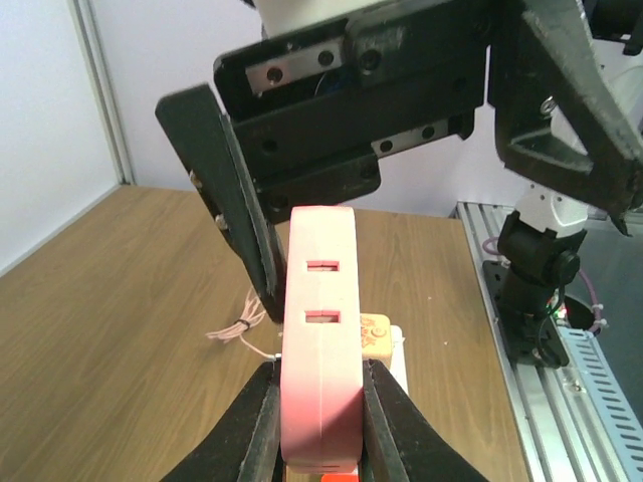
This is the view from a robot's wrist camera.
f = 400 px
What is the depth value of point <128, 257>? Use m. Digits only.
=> 0.628
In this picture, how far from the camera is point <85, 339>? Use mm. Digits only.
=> 484
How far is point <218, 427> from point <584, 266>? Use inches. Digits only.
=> 28.9
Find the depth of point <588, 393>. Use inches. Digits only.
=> 17.3
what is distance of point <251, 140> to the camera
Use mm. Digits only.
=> 150
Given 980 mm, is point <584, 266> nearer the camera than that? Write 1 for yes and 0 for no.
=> 1
